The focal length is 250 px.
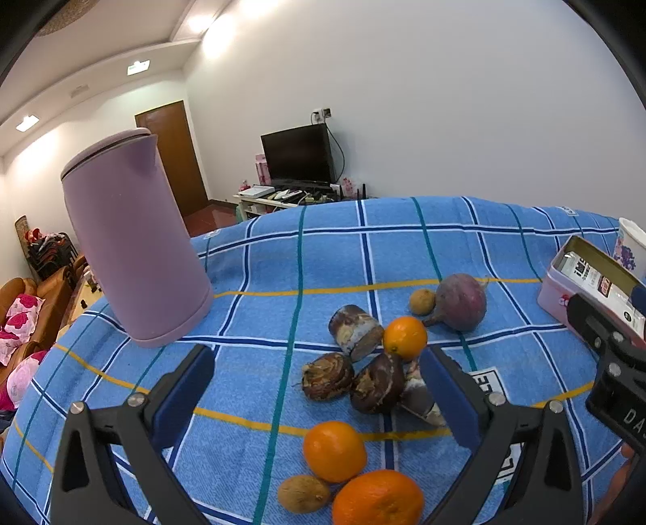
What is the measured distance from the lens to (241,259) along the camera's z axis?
12.76 inches

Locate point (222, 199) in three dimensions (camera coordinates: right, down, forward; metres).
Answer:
(-1.494, -1.228, 3.599)

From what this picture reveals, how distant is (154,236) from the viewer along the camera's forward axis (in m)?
0.208

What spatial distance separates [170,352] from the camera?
0.225m

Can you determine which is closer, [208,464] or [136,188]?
[208,464]

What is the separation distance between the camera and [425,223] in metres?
0.287

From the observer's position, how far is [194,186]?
3705 millimetres

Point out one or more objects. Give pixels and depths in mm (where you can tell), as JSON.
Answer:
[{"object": "small yellow-brown fruit", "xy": [422, 301], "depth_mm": 215}, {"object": "little brown fruit", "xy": [304, 494]}, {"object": "round purple beet", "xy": [460, 302], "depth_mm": 175}, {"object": "tall purple jug", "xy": [133, 259], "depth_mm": 196}, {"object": "small orange", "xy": [405, 338], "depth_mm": 169}]

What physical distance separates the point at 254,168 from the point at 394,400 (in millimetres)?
2782

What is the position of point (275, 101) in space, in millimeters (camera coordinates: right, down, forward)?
(-352, -1532, 1744)

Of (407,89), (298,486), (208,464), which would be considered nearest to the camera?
(298,486)

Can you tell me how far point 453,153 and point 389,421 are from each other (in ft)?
4.427

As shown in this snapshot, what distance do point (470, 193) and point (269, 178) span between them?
1.731m

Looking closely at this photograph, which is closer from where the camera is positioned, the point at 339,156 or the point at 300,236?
the point at 300,236

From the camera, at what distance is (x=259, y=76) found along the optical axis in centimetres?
168.8

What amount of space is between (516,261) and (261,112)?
2.439m

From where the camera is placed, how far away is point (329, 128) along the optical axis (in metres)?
1.541

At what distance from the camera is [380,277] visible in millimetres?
261
